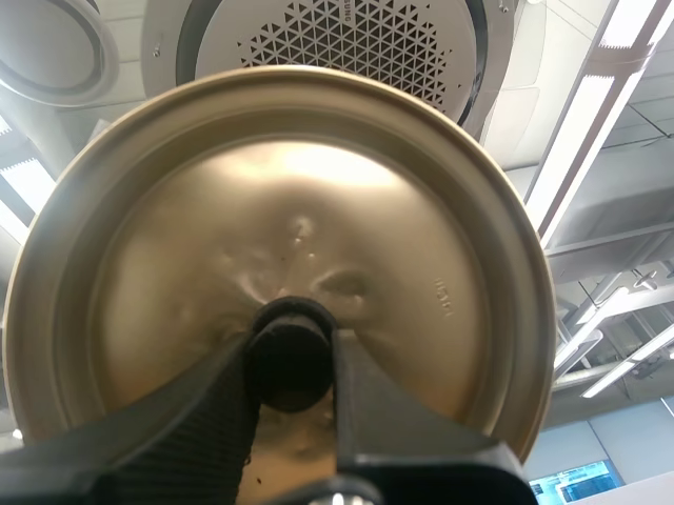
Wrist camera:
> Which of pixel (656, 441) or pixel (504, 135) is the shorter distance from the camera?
Pixel (504, 135) is nearer.
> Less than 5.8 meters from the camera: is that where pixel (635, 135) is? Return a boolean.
True
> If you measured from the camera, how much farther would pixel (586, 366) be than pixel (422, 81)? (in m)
Something like 3.45 meters.
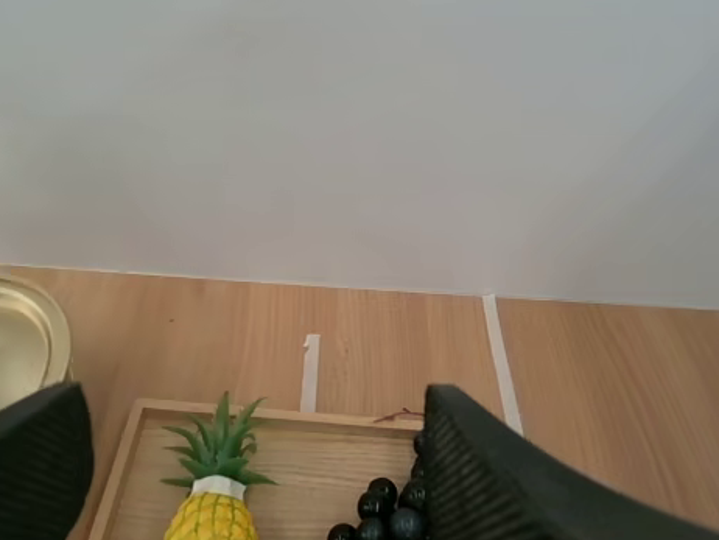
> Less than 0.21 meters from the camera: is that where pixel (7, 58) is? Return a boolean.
False
